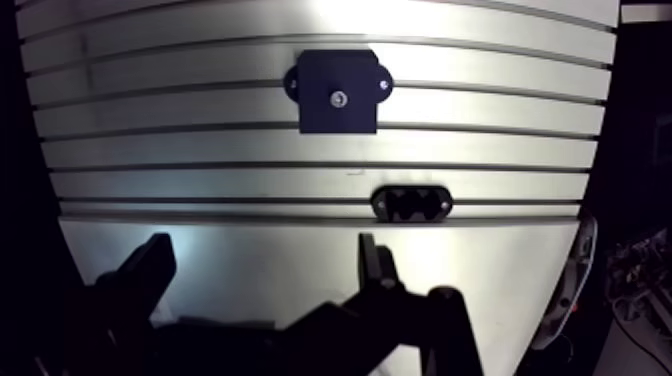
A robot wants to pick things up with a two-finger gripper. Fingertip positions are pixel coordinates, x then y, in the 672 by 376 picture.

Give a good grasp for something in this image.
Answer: [[292, 90], [383, 90]]

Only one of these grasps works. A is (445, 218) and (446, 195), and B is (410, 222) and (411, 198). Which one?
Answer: B

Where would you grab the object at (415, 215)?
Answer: [[416, 196], [418, 225]]

